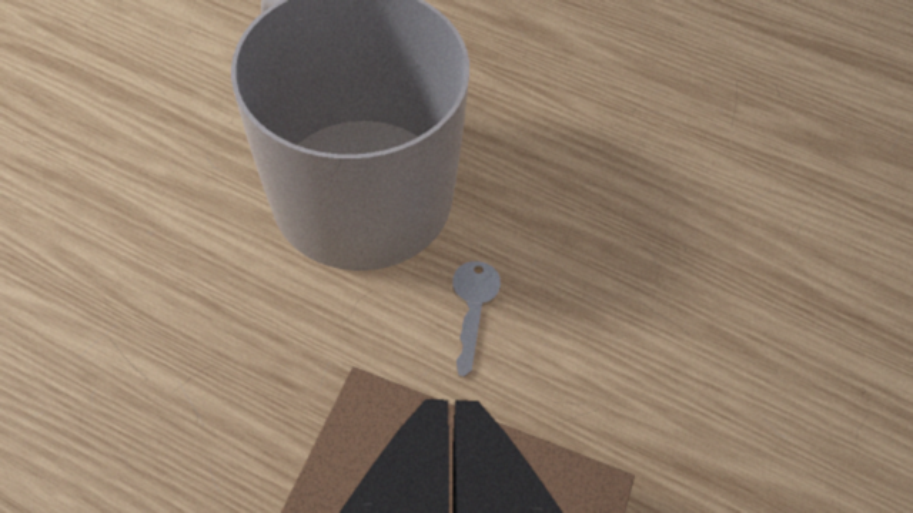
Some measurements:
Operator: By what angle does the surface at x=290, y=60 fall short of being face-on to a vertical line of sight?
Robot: About 89°.
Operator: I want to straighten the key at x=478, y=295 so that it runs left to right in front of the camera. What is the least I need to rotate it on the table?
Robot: About 90°.
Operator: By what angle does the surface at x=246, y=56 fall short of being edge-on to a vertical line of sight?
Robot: About 2°.
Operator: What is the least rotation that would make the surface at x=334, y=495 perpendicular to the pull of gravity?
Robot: About 0°.
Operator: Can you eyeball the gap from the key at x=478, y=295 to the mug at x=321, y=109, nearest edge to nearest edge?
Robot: About 1.7 cm.
